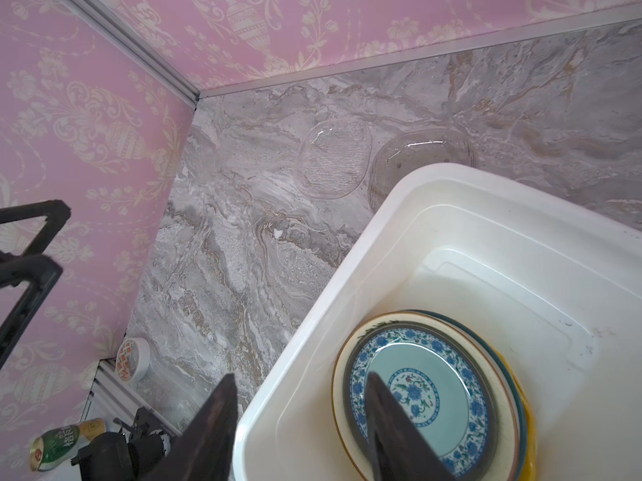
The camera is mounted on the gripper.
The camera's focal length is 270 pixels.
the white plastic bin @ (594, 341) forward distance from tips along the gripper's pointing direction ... 14.5 centimetres.
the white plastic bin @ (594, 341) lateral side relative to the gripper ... Right.
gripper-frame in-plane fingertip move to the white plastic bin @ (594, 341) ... 30.9 centimetres right, 13.0 centimetres down.
